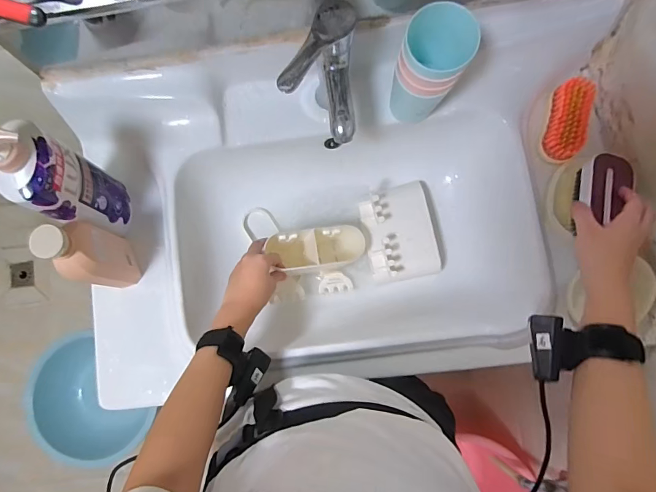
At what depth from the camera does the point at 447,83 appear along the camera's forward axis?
49.3cm

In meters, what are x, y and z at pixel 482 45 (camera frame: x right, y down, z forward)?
(0.211, -0.278, 0.576)

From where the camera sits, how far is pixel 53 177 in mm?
395

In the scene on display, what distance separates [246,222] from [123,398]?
33.6 centimetres

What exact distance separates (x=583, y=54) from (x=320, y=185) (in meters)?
0.429

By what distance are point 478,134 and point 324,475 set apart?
1.785 ft

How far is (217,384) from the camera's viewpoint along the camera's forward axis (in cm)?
39.9

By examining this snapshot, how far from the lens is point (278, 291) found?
2.048 feet

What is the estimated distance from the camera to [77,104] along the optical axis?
538 mm

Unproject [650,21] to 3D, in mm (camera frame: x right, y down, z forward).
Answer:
(407, -283, 547)

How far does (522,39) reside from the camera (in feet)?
1.895

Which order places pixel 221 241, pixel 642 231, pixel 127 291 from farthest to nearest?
pixel 221 241 > pixel 127 291 > pixel 642 231

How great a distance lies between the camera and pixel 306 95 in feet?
1.967

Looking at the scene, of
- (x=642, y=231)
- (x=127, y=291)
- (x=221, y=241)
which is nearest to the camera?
(x=642, y=231)

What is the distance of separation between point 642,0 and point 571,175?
0.743ft

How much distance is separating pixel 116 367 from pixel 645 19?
85.5 centimetres

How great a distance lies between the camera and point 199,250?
1.900ft

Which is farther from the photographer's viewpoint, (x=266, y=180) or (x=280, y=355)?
(x=266, y=180)

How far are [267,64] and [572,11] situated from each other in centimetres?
42.0

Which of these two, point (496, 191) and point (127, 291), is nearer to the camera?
point (127, 291)

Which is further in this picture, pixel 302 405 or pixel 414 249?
pixel 414 249

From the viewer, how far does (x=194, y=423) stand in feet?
1.146

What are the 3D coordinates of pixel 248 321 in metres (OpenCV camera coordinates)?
(-0.101, 0.095, 0.475)
